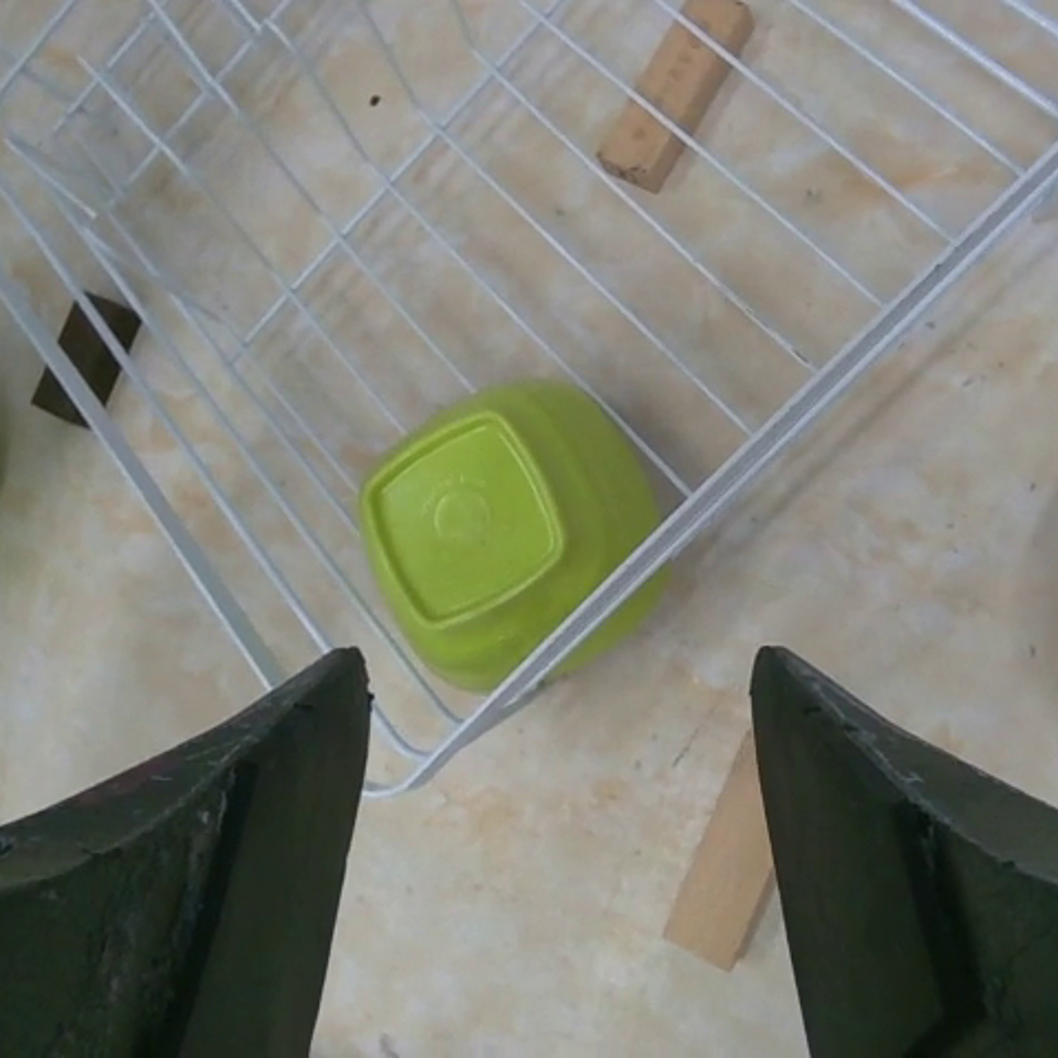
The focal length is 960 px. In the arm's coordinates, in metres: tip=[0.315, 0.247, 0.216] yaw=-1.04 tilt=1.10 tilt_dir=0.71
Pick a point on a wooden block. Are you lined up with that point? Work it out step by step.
Wooden block: at (640, 153)
Where the gripper would land if lowered vertically: (753, 705)
Offset right in the picture ≈ -0.032 m
Offset up in the picture ≈ 0.206 m
Picture right, in the arm's axes = (cos(yaw), sin(yaw)) = (cos(-1.04), sin(-1.04)) = (0.506, -0.862)
Picture up, in the arm's axes = (-sin(yaw), cos(yaw)) = (0.862, 0.506)
Move = offset right * picture right + offset up * picture up = -0.032 * (0.506, -0.862) + 0.206 * (0.862, 0.506) = (0.161, 0.132) m
Goal = tip + move = (0.315, 0.247) + (0.161, 0.132) = (0.476, 0.379) m
Length of the move = sqrt(0.161^2 + 0.132^2) = 0.208 m
Lined up (within 0.02 m)? 0.208 >= 0.02, so no
